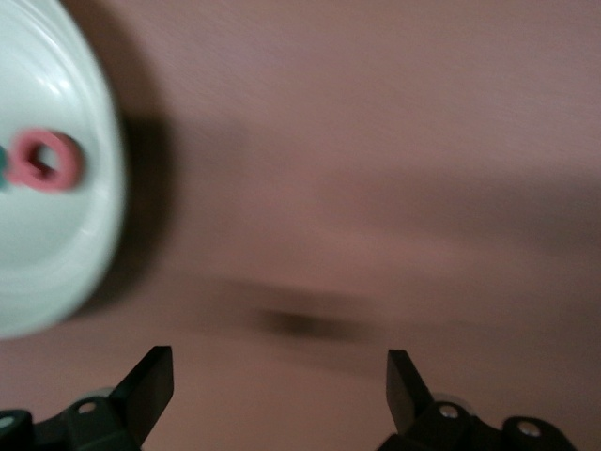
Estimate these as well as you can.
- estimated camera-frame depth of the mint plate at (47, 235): 19.6 cm
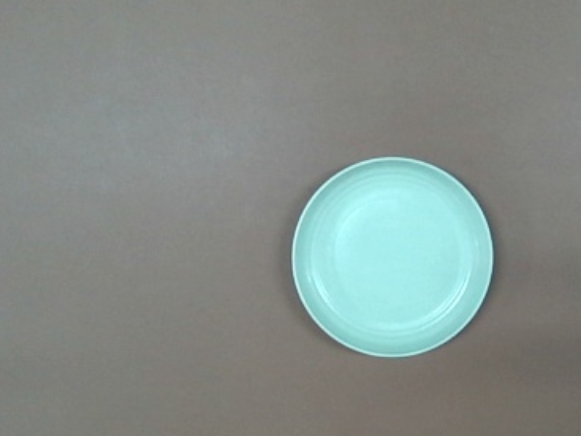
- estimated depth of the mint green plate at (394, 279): 61.8 cm
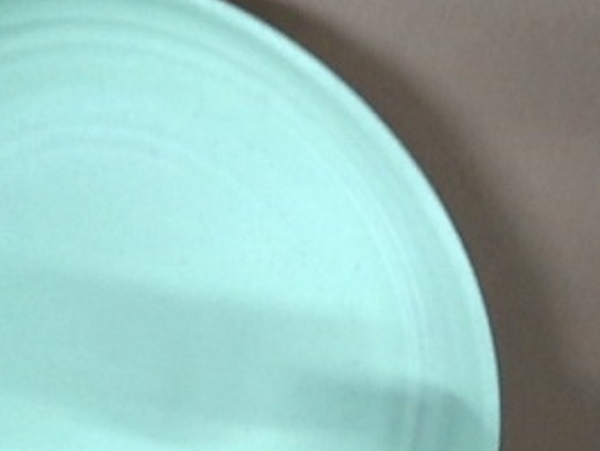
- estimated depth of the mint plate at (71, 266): 22.4 cm
